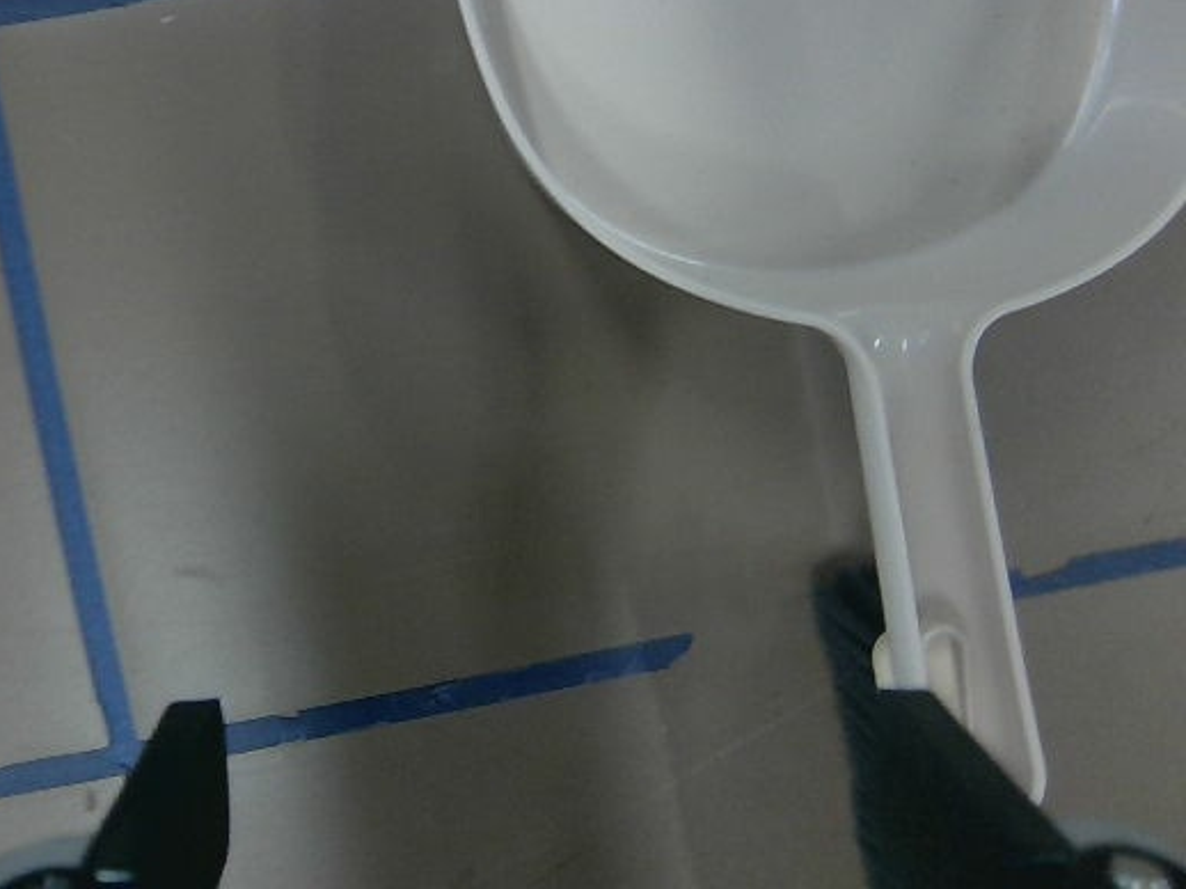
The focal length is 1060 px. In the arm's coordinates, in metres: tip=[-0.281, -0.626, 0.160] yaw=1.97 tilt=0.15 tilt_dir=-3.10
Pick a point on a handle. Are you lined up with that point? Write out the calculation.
Handle: pixel (953, 647)
Where the gripper would land: (473, 539)
Gap right in the image ≈ 0.118 m
Gap up in the image ≈ -0.019 m
Image right, in the arm's axes = (cos(yaw), sin(yaw)) = (cos(1.97), sin(1.97)) = (-0.389, 0.921)
Image up, in the arm's axes = (-sin(yaw), cos(yaw)) = (-0.921, -0.389)
Move = gap right * image right + gap up * image up = 0.118 * (-0.389, 0.921) + (-0.019) * (-0.921, -0.389) = (-0.028, 0.116) m
Target = tip + move = (-0.281, -0.626) + (-0.028, 0.116) = (-0.309, -0.510) m
Length of the move = sqrt((-0.028)^2 + 0.116^2) = 0.119 m
Lined up (within 0.02 m)? 0.119 >= 0.02, so no
